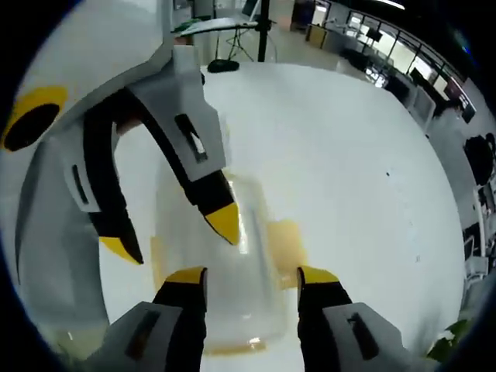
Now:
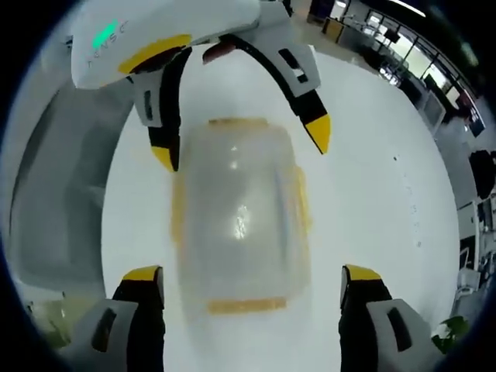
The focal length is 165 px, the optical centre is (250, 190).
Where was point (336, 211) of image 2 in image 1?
[323, 247]
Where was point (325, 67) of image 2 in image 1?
[308, 81]
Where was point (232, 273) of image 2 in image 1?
[221, 315]
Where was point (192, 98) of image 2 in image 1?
hidden
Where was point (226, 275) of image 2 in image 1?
[216, 316]
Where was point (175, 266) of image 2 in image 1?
hidden
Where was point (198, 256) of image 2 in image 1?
hidden
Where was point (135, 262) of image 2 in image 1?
[134, 304]
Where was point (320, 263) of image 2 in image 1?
hidden
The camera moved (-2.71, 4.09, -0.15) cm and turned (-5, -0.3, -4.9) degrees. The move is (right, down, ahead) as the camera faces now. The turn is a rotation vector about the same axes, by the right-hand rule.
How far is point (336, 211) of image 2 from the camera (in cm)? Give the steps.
Match in image 1: (323, 247)
Lens distortion: too large to triangulate
Depth by eye ≈ 21.3 cm
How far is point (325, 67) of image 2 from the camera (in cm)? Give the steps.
Match in image 1: (308, 81)
Lens distortion: too large to triangulate
Depth by eye ≈ 37.4 cm
